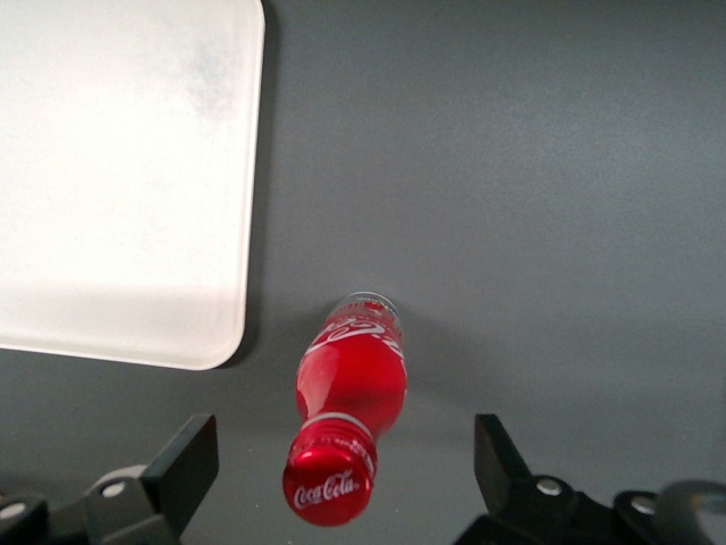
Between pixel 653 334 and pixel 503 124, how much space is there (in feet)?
0.600

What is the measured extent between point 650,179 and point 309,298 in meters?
0.248

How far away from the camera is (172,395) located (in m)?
0.325

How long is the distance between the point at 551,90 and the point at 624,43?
0.054 m

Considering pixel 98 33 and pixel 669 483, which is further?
pixel 669 483

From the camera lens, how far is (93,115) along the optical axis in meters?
0.299

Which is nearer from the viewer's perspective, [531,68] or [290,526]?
[531,68]

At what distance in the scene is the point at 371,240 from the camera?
305 millimetres

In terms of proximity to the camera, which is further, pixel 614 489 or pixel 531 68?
pixel 614 489

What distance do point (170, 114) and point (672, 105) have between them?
1.108ft

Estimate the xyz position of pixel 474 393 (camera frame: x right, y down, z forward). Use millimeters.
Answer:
(77, 88, 317)

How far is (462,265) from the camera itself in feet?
1.003

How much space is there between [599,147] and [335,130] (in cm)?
17.9

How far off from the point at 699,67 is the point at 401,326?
0.261 m

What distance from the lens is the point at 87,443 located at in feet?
1.088

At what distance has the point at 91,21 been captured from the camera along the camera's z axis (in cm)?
29.1

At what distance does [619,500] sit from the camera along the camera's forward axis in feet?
0.295

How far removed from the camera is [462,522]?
33.1 centimetres

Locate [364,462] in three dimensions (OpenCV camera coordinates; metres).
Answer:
(-0.001, 0.057, 0.132)

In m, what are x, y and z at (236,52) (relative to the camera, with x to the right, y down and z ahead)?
(-0.088, -0.148, 0.291)

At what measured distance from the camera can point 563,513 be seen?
0.282ft
